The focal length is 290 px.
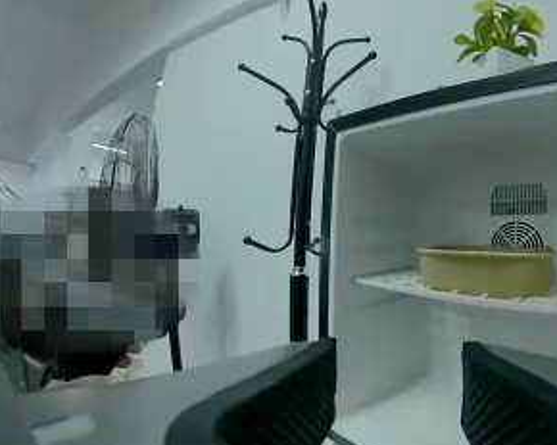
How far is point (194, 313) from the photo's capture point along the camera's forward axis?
4.672ft

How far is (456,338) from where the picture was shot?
15.97 inches

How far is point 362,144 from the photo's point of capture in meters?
0.37

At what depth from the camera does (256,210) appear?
113.8 centimetres

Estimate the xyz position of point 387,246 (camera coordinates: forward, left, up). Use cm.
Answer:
(42.1, -16.2, -3.9)

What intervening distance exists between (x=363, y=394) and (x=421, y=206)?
32.6cm

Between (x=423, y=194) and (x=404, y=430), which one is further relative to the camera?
(x=423, y=194)

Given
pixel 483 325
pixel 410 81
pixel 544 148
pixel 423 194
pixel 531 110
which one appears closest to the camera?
pixel 531 110

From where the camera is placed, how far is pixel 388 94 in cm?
80.8

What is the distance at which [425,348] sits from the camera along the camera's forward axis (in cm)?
45.1

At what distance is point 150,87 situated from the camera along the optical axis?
6.626 feet

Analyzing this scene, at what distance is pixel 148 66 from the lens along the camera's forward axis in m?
2.02

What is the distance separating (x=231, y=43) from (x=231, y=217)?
875mm

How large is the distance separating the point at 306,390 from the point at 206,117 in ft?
4.96

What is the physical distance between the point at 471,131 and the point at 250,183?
959mm

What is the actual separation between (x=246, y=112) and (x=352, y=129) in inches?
38.05

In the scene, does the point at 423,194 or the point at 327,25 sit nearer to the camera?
the point at 423,194

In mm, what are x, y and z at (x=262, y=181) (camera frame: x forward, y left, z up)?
(1124, 63, 153)

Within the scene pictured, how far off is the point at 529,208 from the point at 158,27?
2.40 metres

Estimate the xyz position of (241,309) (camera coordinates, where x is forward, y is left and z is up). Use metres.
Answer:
(1.187, 0.156, -0.341)

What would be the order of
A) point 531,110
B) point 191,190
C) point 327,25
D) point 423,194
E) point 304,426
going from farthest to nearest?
1. point 191,190
2. point 327,25
3. point 423,194
4. point 531,110
5. point 304,426

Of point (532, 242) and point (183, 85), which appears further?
point (183, 85)

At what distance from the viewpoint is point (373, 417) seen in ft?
1.22
